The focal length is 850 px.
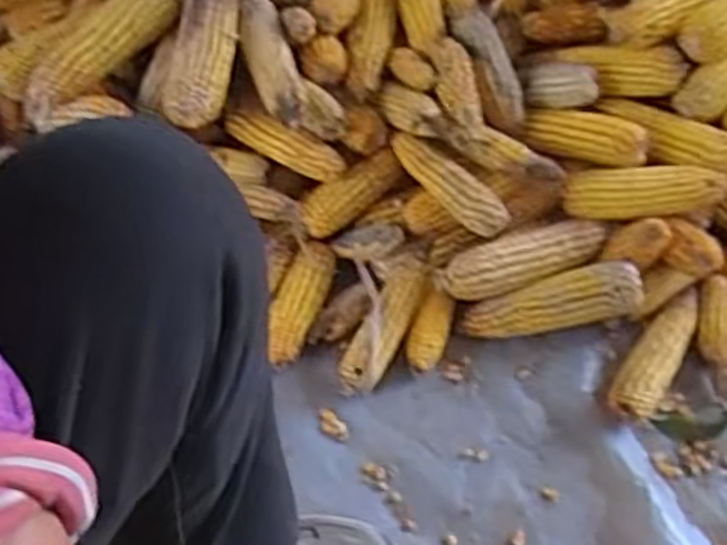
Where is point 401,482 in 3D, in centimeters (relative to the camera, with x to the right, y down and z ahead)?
(3.1, 17.5, 70.3)

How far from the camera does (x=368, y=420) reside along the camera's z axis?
731 millimetres

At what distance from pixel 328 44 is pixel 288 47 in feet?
0.137

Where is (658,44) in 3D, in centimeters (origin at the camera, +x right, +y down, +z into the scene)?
(26.3, -20.3, 74.0)

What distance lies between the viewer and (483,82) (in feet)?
2.457

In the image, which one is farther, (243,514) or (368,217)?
(368,217)

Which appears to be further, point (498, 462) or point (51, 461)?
point (498, 462)

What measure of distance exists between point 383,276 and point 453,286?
0.223 ft

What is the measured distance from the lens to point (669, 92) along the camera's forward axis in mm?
762

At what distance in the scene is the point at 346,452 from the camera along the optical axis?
716mm

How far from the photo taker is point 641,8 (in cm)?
72.5

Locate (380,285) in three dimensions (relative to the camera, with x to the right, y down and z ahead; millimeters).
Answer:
(15, 12, 774)

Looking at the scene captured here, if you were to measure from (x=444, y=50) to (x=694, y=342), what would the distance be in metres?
0.340

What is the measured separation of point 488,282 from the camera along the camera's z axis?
741 millimetres

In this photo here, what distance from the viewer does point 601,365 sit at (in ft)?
2.474

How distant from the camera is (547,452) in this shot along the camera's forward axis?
0.708 meters

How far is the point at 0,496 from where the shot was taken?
284mm

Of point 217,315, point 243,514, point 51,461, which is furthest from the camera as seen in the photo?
point 243,514

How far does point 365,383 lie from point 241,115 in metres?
0.252

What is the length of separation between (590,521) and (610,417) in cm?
9.2

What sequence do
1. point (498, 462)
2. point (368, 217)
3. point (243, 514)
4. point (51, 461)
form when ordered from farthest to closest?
point (368, 217), point (498, 462), point (243, 514), point (51, 461)

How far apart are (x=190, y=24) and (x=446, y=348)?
0.350 meters

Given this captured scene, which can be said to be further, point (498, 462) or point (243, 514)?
point (498, 462)
